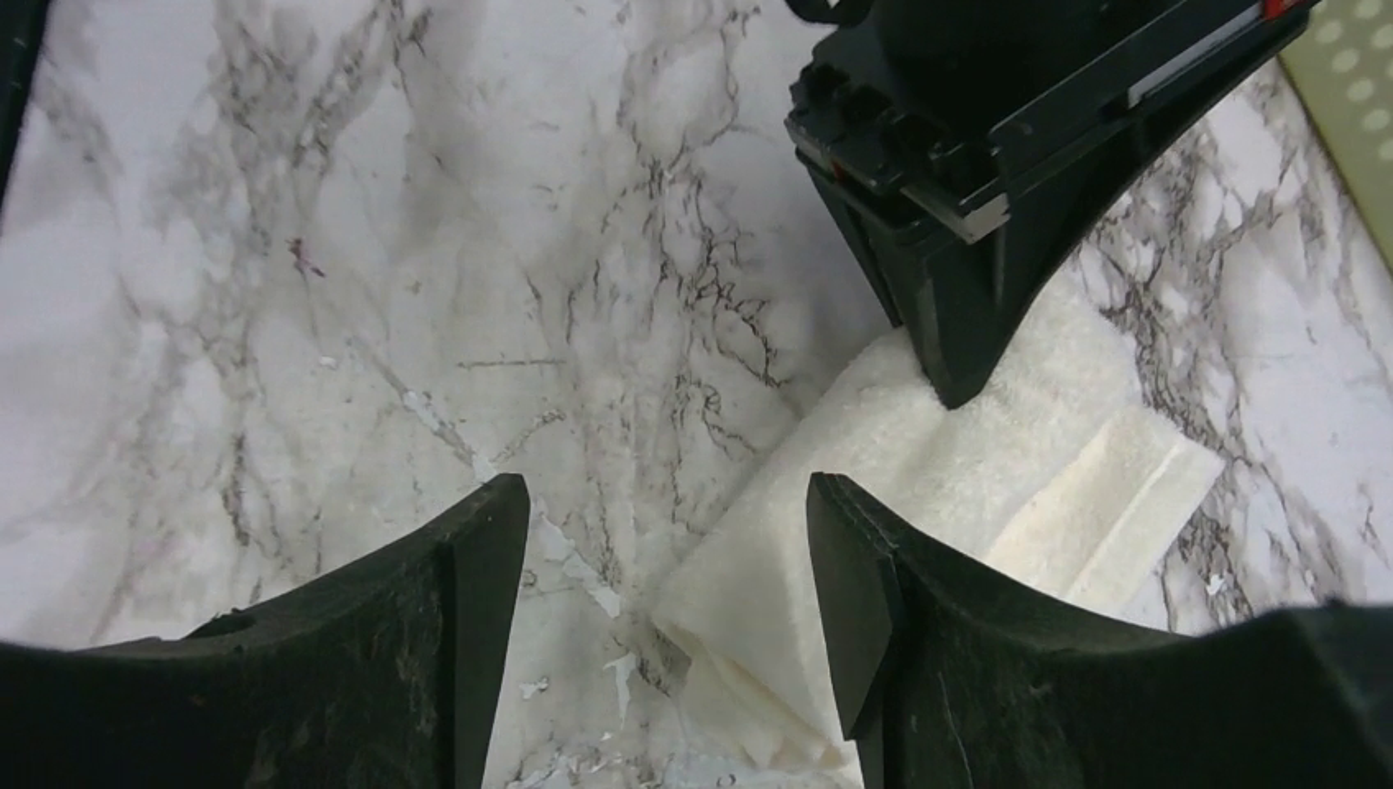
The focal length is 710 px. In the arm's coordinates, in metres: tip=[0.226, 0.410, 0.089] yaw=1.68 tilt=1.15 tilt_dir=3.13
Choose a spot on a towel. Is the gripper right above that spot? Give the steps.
Towel: pixel (1047, 477)
Going straight down, the gripper lands at: (616, 519)
Error right in the image ≈ 0.122 m
Error up in the image ≈ 0.010 m
Image right, in the arm's axes = (cos(yaw), sin(yaw)) = (cos(1.68), sin(1.68)) = (-0.109, 0.994)
Image up, in the arm's axes = (-sin(yaw), cos(yaw)) = (-0.994, -0.109)
Move = error right · image right + error up · image up = 0.122 · (-0.109, 0.994) + 0.010 · (-0.994, -0.109) = (-0.023, 0.120) m
Goal = tip + move = (0.226, 0.410) + (-0.023, 0.120) = (0.203, 0.530) m
Length of the move = √((-0.023)² + 0.120²) = 0.122 m
Lined up (within 0.02 m)? 0.122 ≥ 0.02, so no
